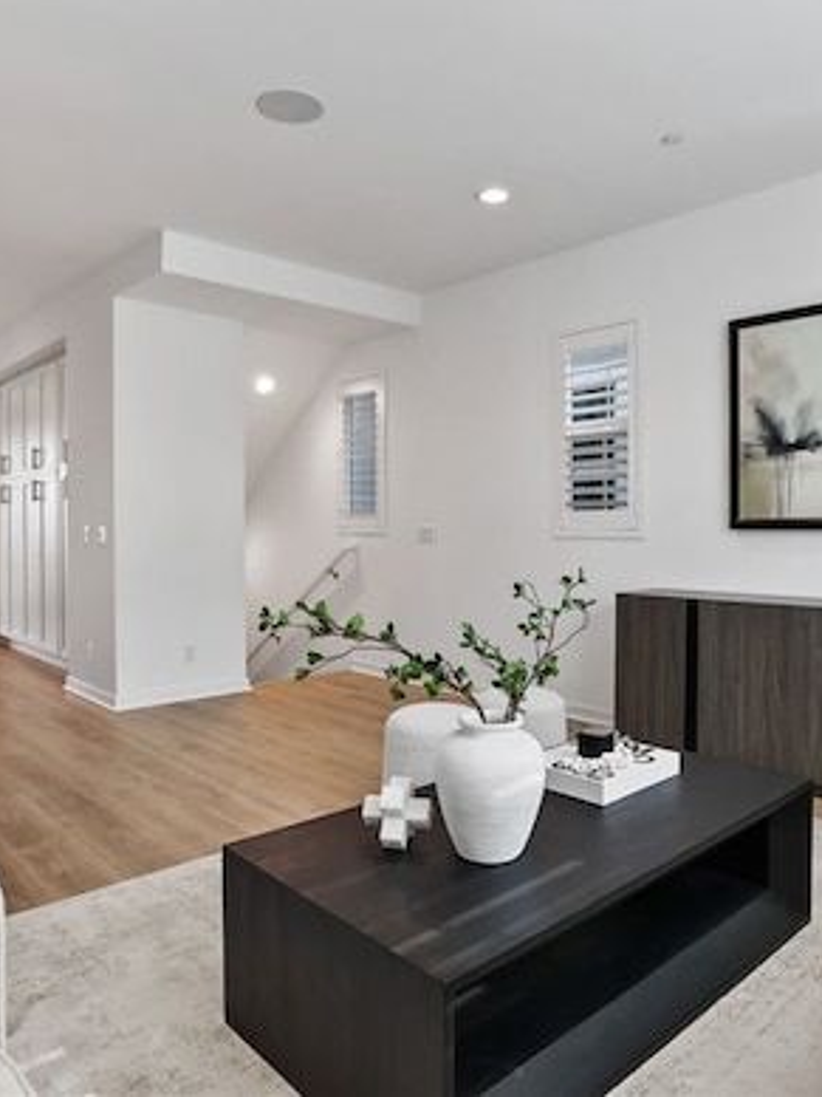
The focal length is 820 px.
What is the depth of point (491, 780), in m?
1.681
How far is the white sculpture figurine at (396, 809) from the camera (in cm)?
181.1
